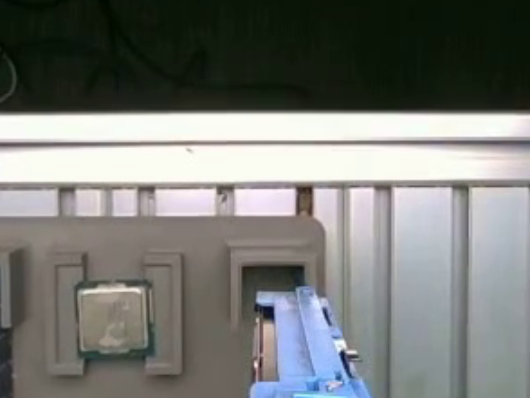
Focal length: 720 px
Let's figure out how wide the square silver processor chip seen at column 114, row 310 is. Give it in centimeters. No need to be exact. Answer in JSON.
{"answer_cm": 3}
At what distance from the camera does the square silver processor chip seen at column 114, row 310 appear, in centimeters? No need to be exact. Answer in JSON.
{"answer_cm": 34}
